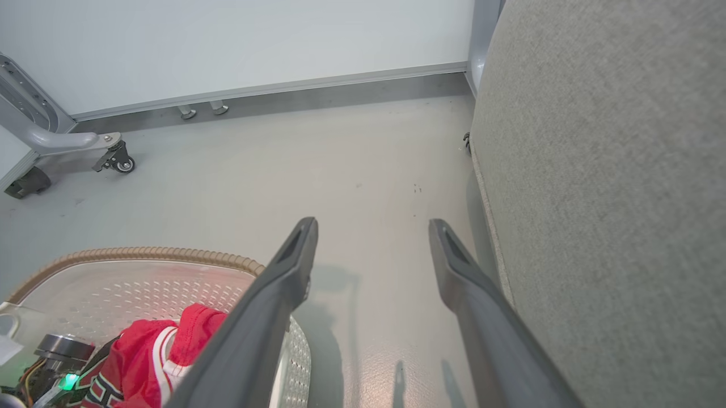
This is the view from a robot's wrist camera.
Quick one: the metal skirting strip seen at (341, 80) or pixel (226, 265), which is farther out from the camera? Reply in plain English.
Farther: the metal skirting strip seen at (341, 80)

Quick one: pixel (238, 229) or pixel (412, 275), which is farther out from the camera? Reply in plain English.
Farther: pixel (238, 229)

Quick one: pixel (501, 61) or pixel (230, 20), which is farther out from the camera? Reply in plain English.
Farther: pixel (230, 20)

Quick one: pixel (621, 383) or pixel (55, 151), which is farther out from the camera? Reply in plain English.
Farther: pixel (55, 151)

